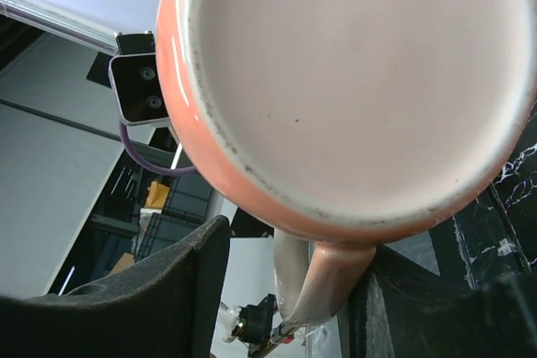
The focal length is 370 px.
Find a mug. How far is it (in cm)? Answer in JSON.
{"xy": [350, 90], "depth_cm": 7.2}
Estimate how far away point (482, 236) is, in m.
0.489
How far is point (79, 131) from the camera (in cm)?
291.3
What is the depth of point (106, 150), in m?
2.921
